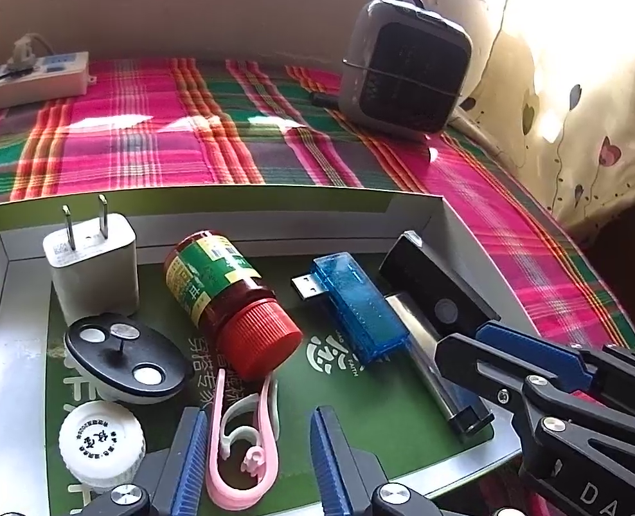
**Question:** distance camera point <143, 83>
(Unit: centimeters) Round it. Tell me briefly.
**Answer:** I'd say 34 cm.

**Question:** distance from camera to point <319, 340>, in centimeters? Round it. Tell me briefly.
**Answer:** Around 17 cm.

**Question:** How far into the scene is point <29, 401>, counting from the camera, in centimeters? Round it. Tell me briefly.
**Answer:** It's about 11 cm away.

